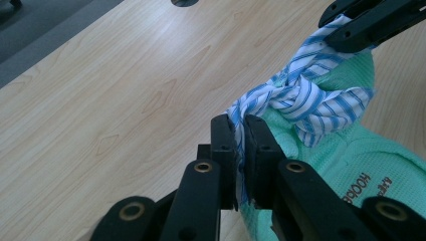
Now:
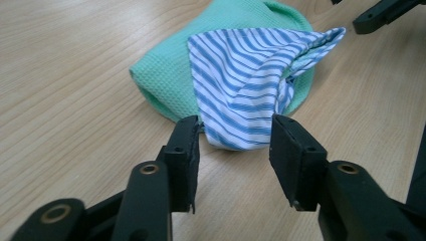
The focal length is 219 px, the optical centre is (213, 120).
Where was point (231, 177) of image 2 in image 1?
out of view
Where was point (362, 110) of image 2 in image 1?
out of view
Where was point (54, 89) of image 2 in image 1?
out of view
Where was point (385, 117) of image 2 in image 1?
out of view
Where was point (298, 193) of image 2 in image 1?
on the gripper
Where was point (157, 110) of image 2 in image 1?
out of view
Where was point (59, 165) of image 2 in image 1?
out of view
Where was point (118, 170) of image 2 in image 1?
out of view
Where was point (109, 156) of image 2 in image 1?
out of view
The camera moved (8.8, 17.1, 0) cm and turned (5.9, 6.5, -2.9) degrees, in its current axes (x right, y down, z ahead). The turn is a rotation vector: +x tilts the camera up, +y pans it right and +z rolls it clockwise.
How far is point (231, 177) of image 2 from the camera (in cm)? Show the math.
Same point in image 1: out of view, so can't triangulate
Estimated depth ~ 14.5 cm
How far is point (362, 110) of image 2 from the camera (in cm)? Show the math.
Same point in image 1: out of view, so can't triangulate
Estimated depth ~ 18.1 cm
